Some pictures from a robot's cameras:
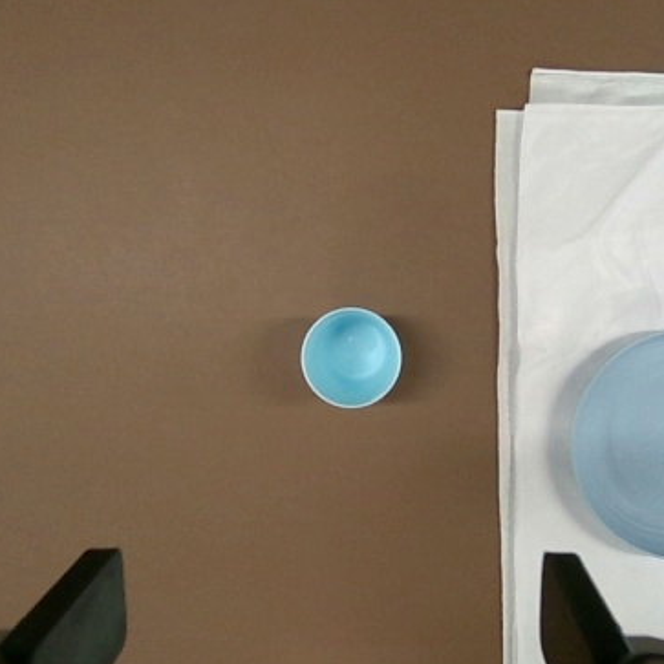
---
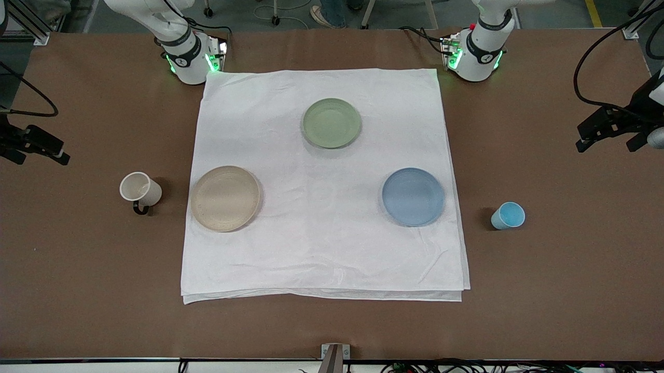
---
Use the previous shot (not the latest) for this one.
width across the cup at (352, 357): 0.08 metres
